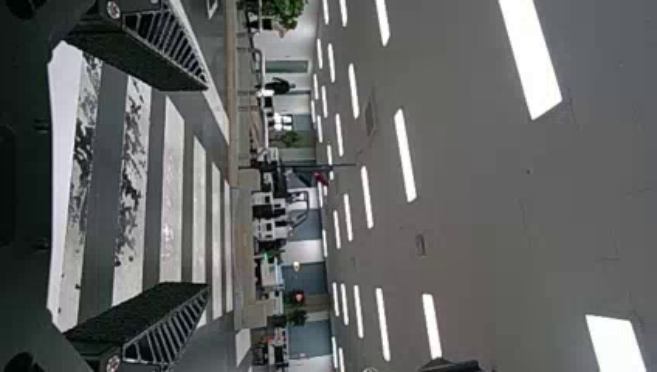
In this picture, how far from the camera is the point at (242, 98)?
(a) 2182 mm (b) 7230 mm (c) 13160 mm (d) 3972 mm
b
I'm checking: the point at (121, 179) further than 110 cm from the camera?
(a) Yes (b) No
a
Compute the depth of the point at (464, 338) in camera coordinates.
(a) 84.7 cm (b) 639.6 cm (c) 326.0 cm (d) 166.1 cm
c
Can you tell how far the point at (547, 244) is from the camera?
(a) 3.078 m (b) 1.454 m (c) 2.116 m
c
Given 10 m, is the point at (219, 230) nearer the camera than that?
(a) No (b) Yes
b
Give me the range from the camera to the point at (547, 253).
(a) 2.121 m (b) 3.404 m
a
